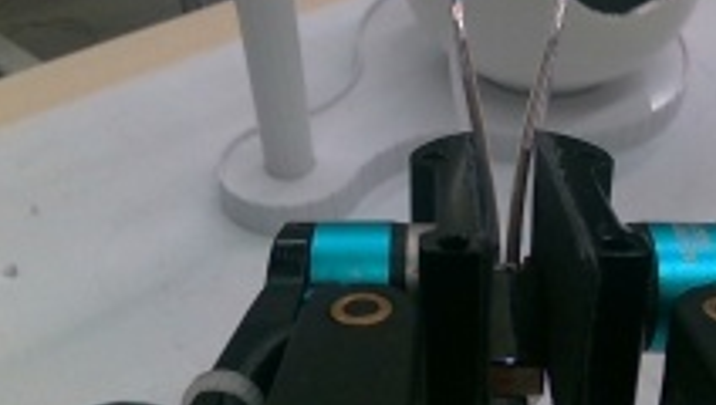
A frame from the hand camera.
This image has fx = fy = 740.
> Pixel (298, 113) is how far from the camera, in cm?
28.2cm.
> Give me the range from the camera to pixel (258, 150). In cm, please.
31.1cm.
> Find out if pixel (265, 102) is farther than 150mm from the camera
Yes.
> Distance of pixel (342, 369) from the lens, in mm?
65mm.
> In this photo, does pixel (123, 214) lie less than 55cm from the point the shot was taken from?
Yes.
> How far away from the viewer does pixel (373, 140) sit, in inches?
12.3in.
